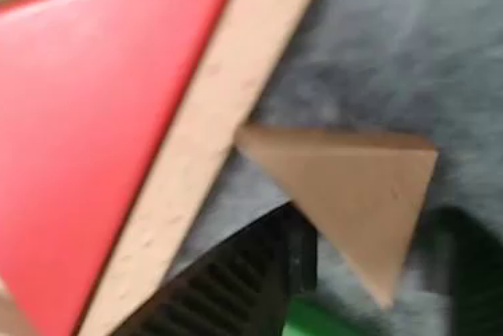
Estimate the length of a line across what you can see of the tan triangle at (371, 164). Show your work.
Actual span ≈ 2.3 cm
Edge pixels: (310, 221), (405, 134)
Span in the image = √((405 − 310)² + (221 − 134)²) = 129 px
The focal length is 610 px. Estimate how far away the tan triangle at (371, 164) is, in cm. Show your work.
Depth = focal length × actual span / span in the image = 610 × 2.3 / 129 = 10.9 cm
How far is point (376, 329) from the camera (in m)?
0.136
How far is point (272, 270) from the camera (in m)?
0.104
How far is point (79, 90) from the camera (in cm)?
9.9
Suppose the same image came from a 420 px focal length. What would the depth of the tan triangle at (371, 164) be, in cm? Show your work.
Depth = focal length × actual span / span in the image = 420 × 2.3 / 129 = 7.5 cm
